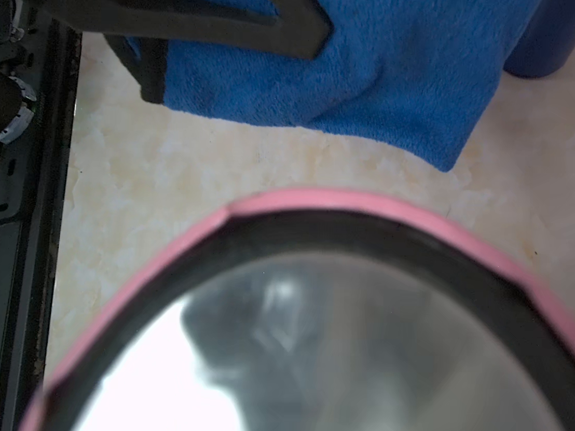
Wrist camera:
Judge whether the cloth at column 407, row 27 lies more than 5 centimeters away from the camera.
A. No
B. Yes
B. Yes
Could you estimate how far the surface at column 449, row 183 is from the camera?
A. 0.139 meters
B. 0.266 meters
B. 0.266 meters
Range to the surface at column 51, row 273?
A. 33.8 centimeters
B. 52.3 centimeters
A. 33.8 centimeters
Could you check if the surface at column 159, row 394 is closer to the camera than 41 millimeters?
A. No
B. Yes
A. No
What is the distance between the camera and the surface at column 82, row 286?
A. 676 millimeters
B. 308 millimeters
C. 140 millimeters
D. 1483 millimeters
B. 308 millimeters
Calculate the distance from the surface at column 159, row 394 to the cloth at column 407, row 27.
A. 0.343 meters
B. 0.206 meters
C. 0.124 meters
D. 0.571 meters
C. 0.124 meters
